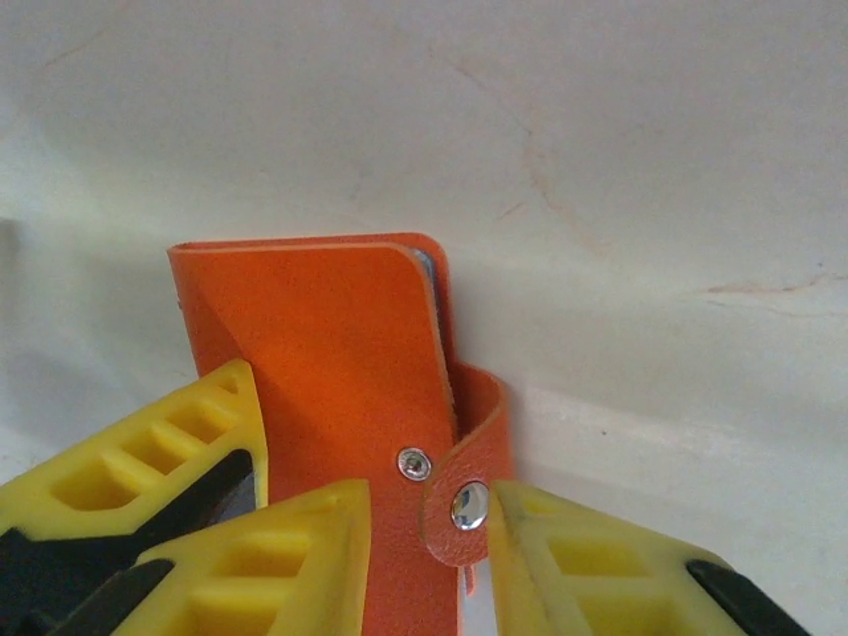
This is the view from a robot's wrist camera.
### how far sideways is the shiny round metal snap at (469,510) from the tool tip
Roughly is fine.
9 mm to the right

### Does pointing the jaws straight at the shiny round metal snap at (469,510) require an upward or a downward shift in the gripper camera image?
down

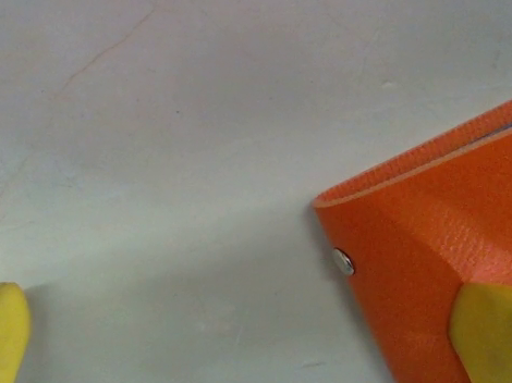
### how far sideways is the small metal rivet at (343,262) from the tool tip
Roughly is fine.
23 mm to the right

